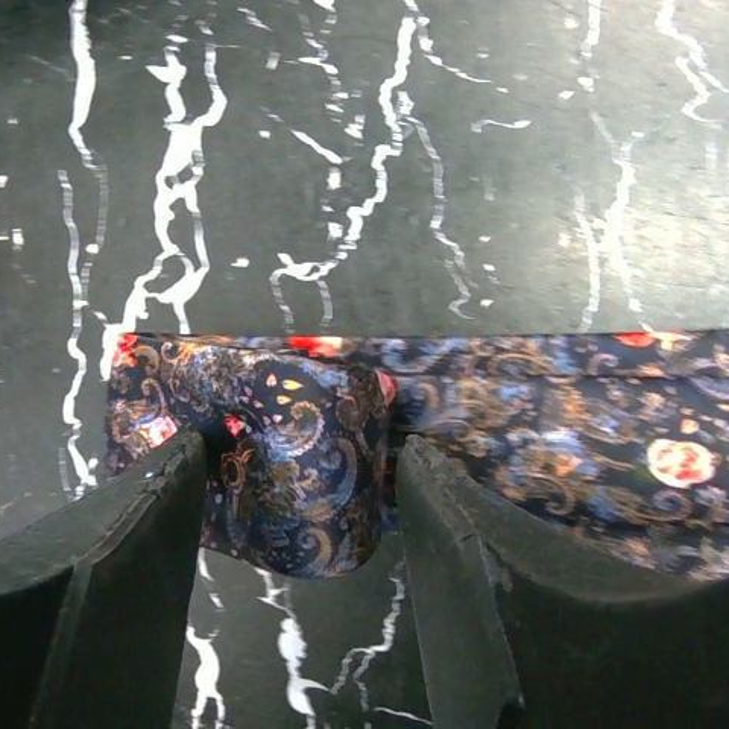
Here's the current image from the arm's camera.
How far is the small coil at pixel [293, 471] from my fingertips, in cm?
about 2.0 centimetres
